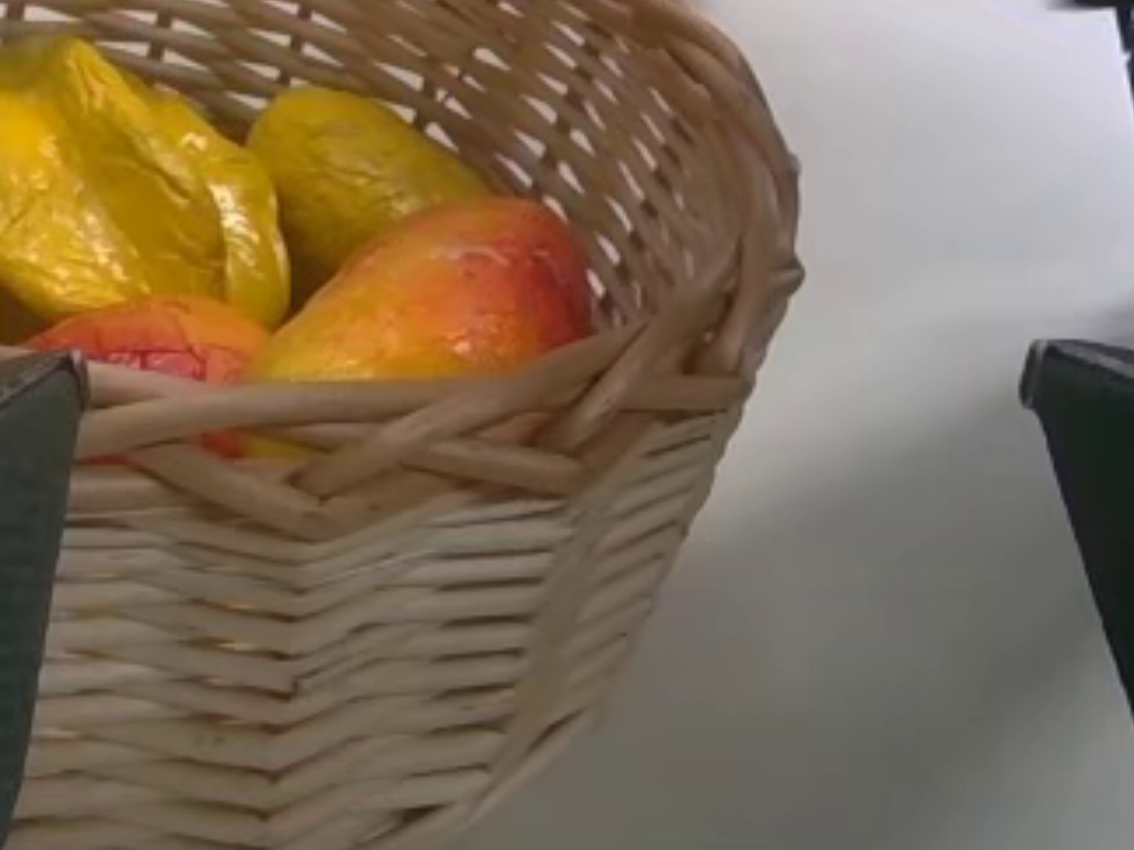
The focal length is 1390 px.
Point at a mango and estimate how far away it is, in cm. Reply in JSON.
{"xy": [467, 288], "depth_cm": 22.2}
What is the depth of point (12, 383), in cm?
9.1
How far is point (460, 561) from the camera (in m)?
0.168
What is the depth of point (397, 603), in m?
0.169
